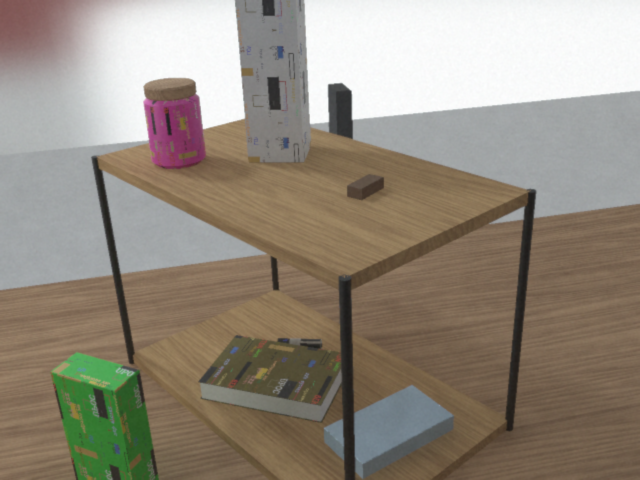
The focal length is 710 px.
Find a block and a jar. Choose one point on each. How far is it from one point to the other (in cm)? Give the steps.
Block: at (365, 187), depth ≈ 75.8 cm
Jar: at (174, 122), depth ≈ 84.4 cm
Gap in the image plane ≈ 23.6 cm
Depth gap = 84.4 - 75.8 = 8.6 cm
Total distance = sqrt(gap in the image plane^2 + depth gap^2) = sqrt(23.6^2 + 8.6^2) = 25.1 cm
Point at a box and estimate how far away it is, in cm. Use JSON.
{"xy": [391, 429], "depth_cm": 85.4}
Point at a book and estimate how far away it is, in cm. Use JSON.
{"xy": [274, 378], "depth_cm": 94.7}
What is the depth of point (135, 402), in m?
0.765
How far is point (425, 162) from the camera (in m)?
0.862
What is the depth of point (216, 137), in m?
0.989
